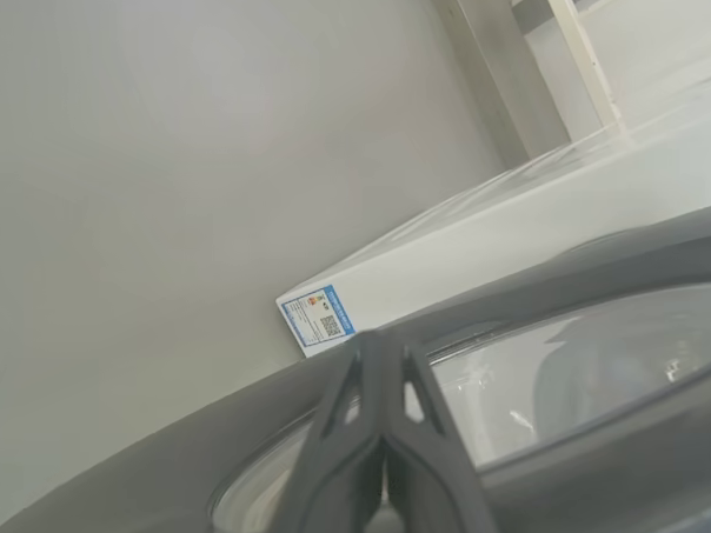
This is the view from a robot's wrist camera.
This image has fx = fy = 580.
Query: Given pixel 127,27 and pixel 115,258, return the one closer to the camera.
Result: pixel 115,258
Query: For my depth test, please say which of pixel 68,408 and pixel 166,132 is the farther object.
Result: pixel 166,132
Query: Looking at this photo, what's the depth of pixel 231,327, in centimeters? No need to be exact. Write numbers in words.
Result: seventy-eight centimetres
